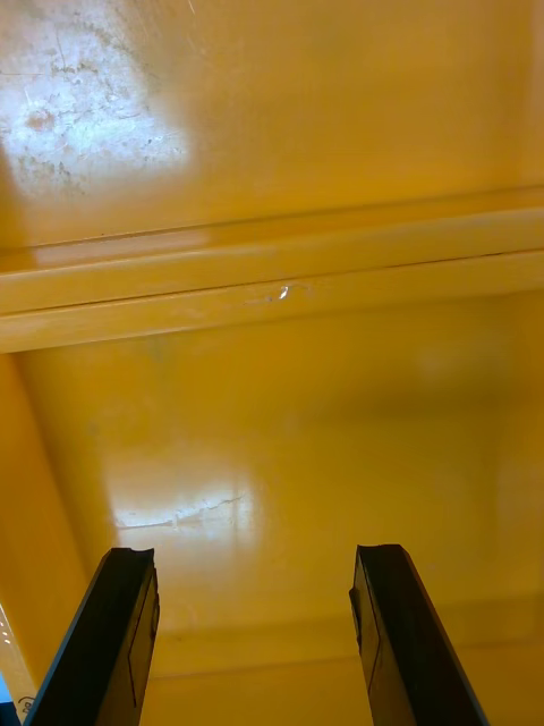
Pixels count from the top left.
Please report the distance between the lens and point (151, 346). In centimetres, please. Estimated at 24.1 centimetres.
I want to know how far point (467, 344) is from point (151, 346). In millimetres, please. That's roughly 171 millimetres.
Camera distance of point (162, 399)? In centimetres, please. Roughly 25.1 centimetres from the viewpoint.
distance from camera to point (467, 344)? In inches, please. I'd say 9.5 inches.
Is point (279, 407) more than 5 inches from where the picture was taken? Yes
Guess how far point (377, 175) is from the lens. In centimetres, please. I'd estimate 21.3 centimetres.
